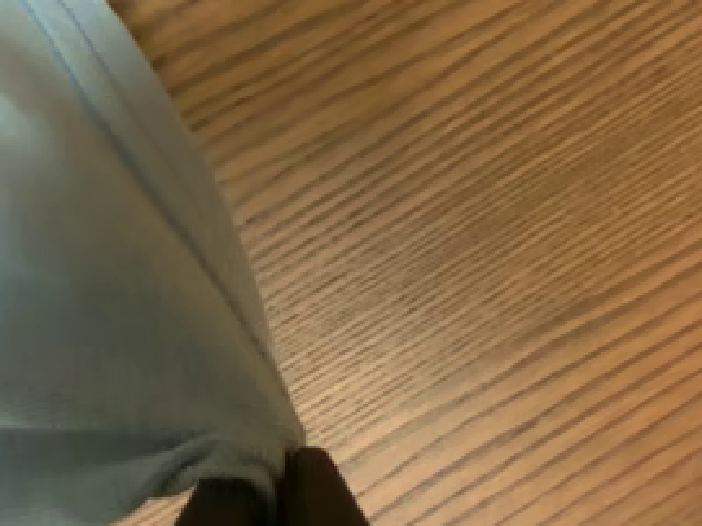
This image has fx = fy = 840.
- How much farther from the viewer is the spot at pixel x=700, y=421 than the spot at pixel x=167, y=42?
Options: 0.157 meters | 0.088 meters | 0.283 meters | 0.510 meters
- 0.088 meters
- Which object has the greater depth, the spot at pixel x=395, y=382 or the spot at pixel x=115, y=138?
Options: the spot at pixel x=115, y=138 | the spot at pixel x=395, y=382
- the spot at pixel x=395, y=382
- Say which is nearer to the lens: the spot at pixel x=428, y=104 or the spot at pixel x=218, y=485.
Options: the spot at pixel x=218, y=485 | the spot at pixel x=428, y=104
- the spot at pixel x=218, y=485
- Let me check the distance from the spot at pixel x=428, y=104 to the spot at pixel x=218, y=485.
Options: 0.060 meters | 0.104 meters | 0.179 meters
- 0.179 meters
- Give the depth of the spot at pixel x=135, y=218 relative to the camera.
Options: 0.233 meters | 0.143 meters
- 0.233 meters
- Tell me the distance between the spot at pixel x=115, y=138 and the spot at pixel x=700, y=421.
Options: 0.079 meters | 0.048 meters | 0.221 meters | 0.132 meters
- 0.221 meters
